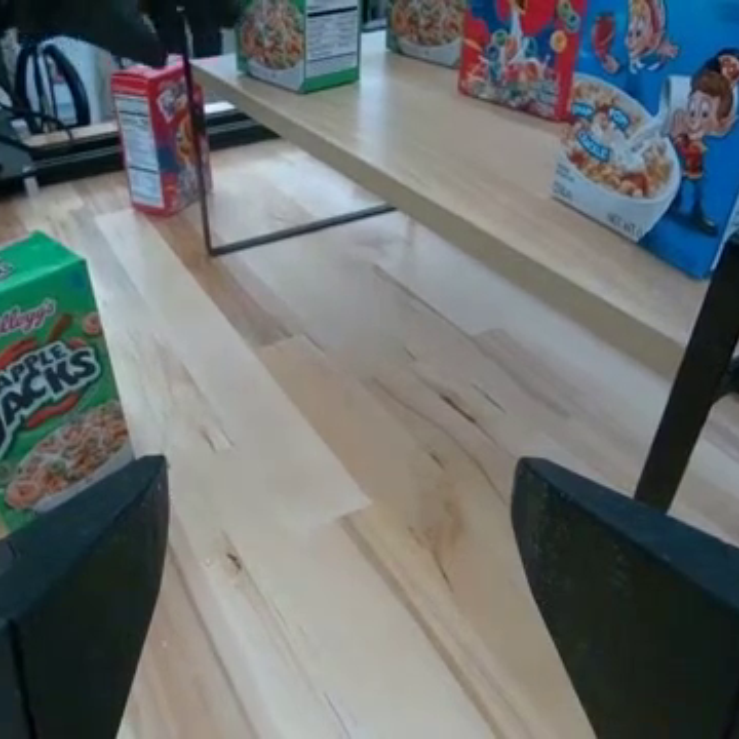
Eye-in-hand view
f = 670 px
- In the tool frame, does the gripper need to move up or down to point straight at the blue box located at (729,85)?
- Up
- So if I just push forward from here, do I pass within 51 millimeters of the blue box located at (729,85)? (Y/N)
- N
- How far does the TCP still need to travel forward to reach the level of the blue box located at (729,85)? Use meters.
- 0.091 meters
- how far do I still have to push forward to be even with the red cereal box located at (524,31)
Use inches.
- 10.0 inches
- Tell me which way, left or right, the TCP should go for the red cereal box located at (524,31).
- Right
